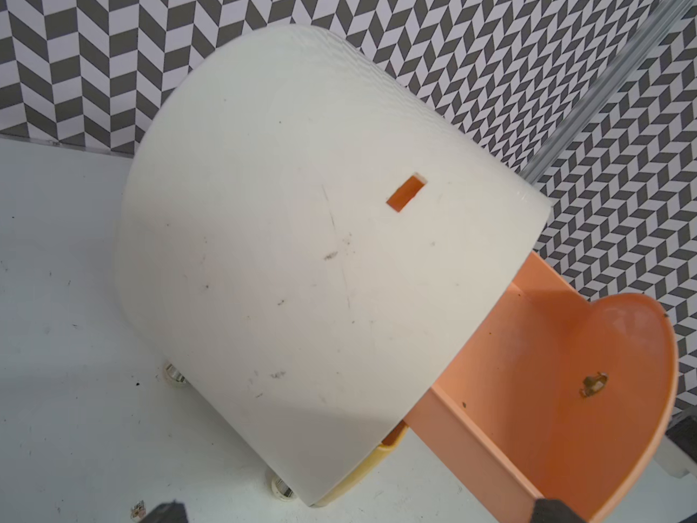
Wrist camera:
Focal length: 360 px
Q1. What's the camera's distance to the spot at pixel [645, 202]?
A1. Its depth is about 705 millimeters.

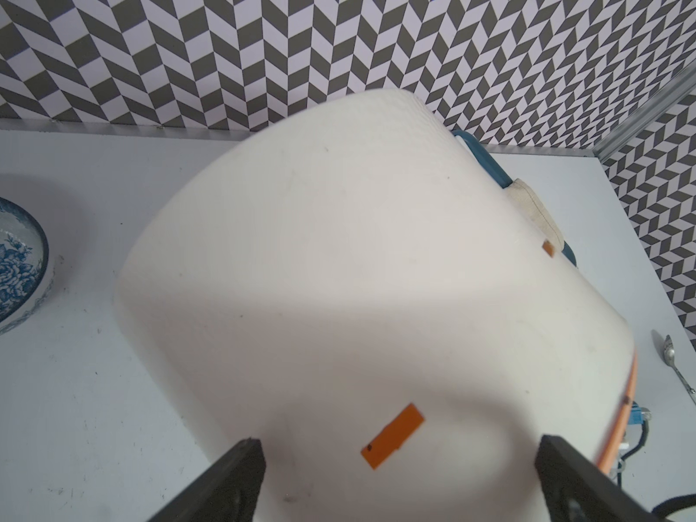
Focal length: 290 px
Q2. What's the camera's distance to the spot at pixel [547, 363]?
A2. Its depth is about 96 millimeters.

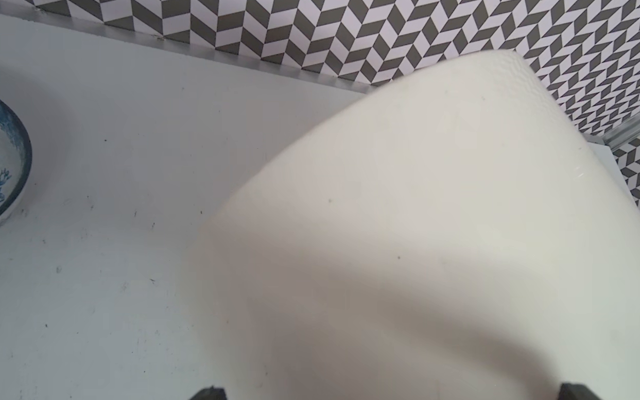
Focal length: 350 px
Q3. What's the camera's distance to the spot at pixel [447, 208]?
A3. Its depth is about 103 millimeters.

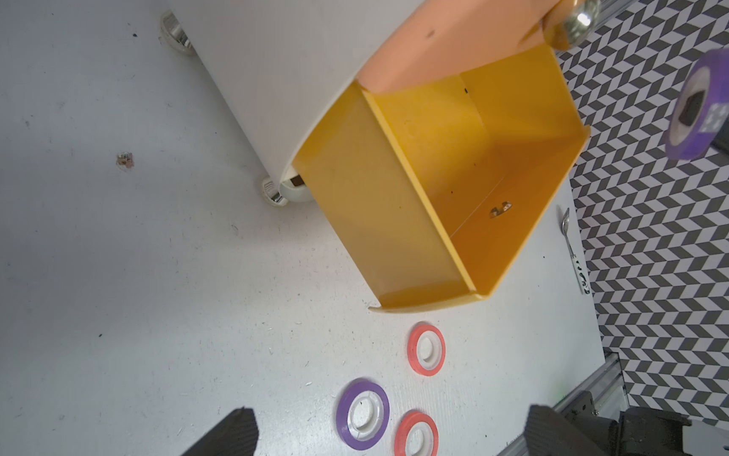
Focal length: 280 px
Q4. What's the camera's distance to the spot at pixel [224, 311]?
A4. Its depth is about 215 millimeters.

